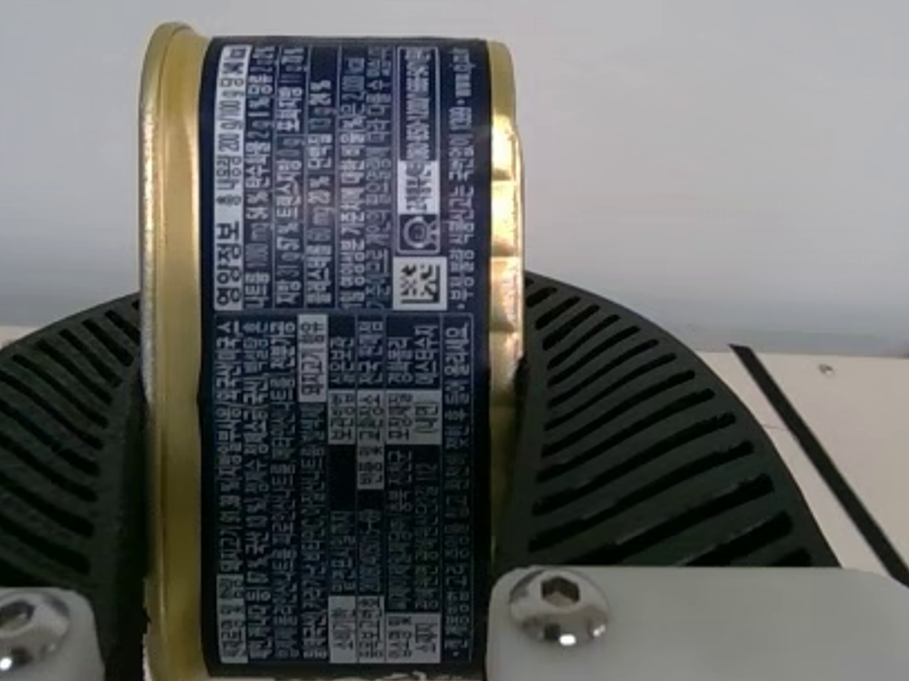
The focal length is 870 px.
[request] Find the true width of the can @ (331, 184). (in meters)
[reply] 0.044 meters
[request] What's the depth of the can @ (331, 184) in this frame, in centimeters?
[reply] 10.4 centimeters
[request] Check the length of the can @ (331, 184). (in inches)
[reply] 3.1 inches
